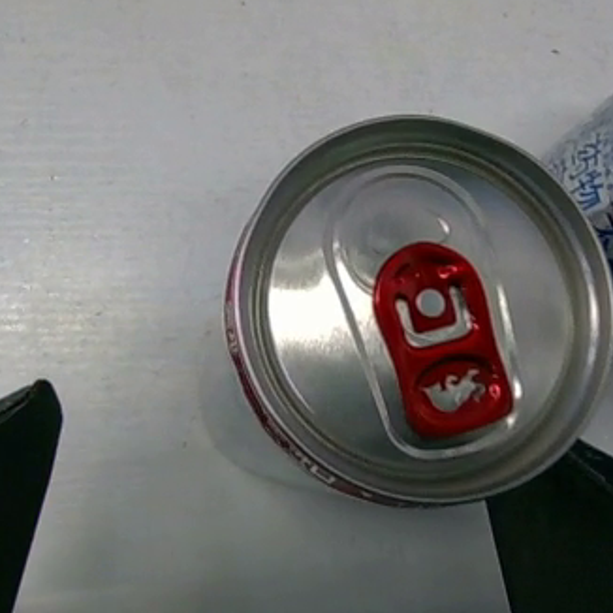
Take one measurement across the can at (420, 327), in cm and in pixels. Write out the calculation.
Physical span ≈ 5.1 cm
Opposite edges: (420, 117), (420, 504)
Span in the image = 504 - 117 = 387 px
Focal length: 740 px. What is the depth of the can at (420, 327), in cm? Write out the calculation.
Depth = focal length * physical span / span in the image = 740 * 5.1 / 387 = 9.8 cm
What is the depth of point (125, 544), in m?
0.209
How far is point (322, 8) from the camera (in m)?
0.249
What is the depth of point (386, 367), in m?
0.094
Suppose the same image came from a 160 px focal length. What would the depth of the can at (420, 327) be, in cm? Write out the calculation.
Depth = focal length * physical span / span in the image = 160 * 5.1 / 387 = 2.1 cm
